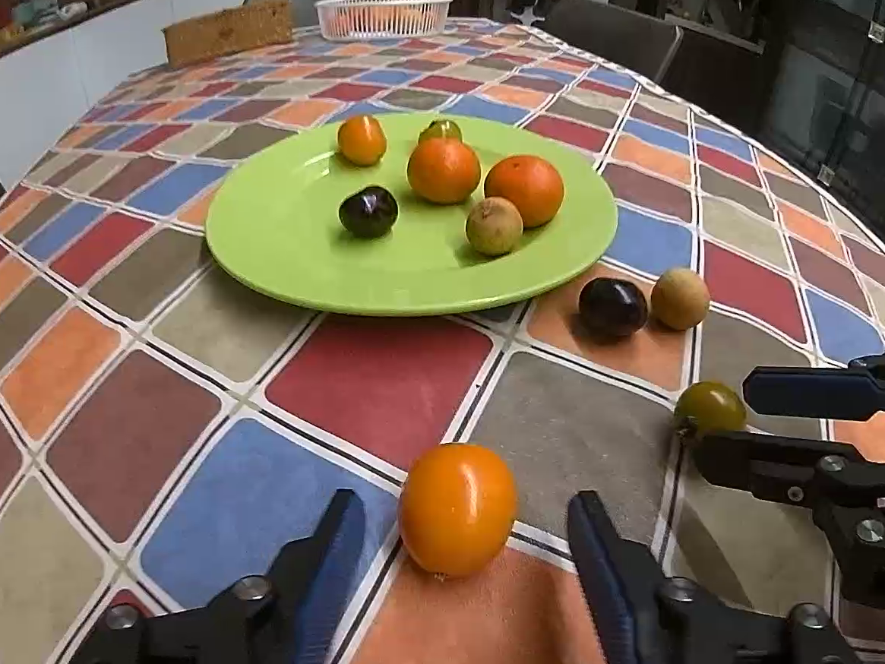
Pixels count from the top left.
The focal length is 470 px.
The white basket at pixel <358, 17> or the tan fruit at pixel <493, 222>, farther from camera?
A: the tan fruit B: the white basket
B
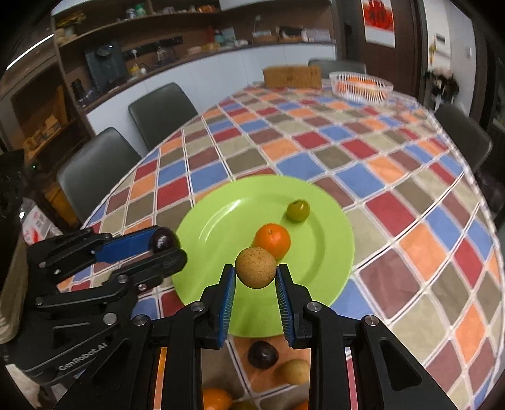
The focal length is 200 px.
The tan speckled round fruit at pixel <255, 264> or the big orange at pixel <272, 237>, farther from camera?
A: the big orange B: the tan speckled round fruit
A
